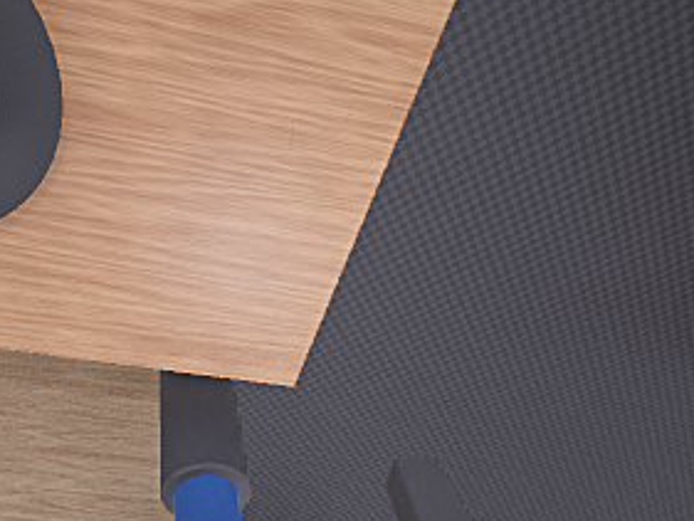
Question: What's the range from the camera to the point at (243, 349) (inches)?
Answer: 18.7

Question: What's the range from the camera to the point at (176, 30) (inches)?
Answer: 13.8

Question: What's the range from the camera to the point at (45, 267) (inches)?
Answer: 15.4

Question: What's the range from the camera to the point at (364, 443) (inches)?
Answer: 61.0

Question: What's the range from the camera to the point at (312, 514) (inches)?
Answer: 65.3

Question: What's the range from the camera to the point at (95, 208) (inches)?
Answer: 15.0

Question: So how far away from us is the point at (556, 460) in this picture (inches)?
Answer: 69.5

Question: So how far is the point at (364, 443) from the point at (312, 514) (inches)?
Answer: 12.5

